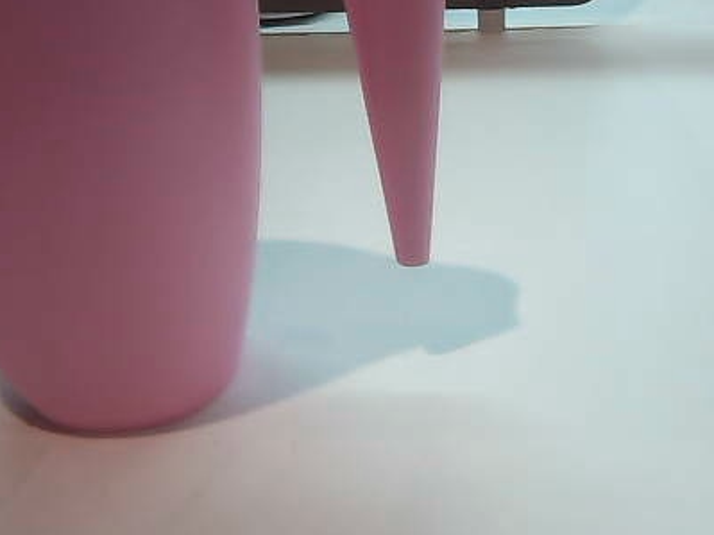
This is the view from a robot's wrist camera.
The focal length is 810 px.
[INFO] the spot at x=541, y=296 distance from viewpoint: 0.367 meters
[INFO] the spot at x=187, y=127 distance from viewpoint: 0.253 meters
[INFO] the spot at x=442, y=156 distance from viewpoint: 0.498 meters
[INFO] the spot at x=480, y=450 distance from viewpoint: 0.292 meters
